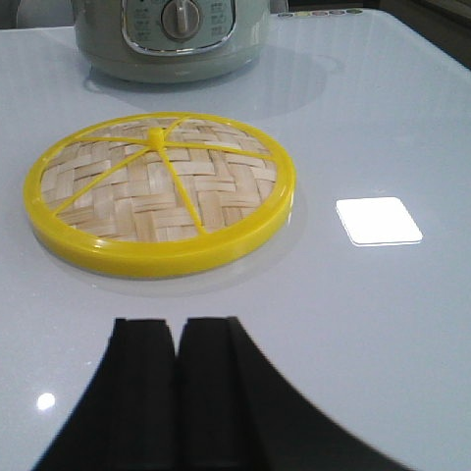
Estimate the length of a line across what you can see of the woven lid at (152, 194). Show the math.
Actual size ≈ 20.8 cm
Opposite edges: (25, 194), (291, 194)
Apparent size = 291 - 25 = 266 px
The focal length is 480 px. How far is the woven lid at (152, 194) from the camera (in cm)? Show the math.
Distance = focal length * actual size / apparent size = 480 * 20.8 / 266 = 37.5 cm
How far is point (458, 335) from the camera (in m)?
0.281
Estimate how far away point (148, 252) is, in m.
0.323
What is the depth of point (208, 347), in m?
0.099
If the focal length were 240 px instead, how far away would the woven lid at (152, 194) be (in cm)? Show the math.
Distance = focal length * actual size / apparent size = 240 * 20.8 / 266 = 18.8 cm
